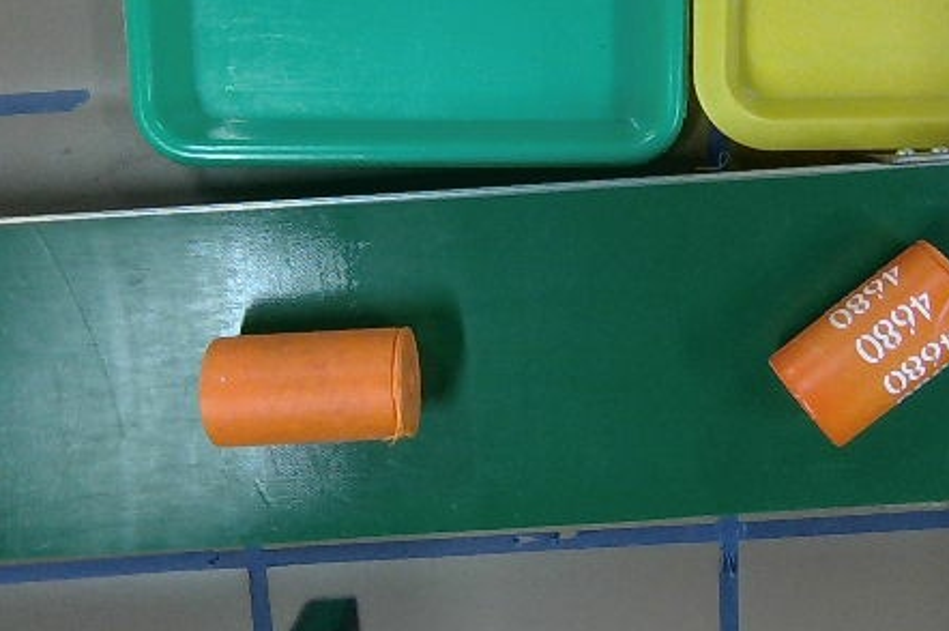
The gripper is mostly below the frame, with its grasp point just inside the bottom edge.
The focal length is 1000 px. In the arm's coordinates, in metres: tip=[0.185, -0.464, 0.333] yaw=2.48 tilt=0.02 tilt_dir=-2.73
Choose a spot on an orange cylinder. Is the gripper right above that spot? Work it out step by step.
Orange cylinder: at (907, 325)
Going straight down, the gripper lands at: (609, 330)
Gap right in the picture ≈ 0.120 m
Gap up in the picture ≈ 0.004 m
Picture right, in the arm's axes = (cos(yaw), sin(yaw)) = (cos(2.48), sin(2.48)) = (-0.789, 0.614)
Picture up, in the arm's axes = (-sin(yaw), cos(yaw)) = (-0.614, -0.789)
Move = gap right × picture right + gap up × picture up = 0.120 × (-0.789, 0.614) + 0.004 × (-0.614, -0.789) = (-0.097, 0.071) m
Goal = tip + move = (0.185, -0.464) + (-0.097, 0.071) = (0.088, -0.393) m
Length of the move = √((-0.097)² + 0.071²) = 0.120 m
Lined up (within 0.02 m)? 0.120 ≥ 0.02, so no
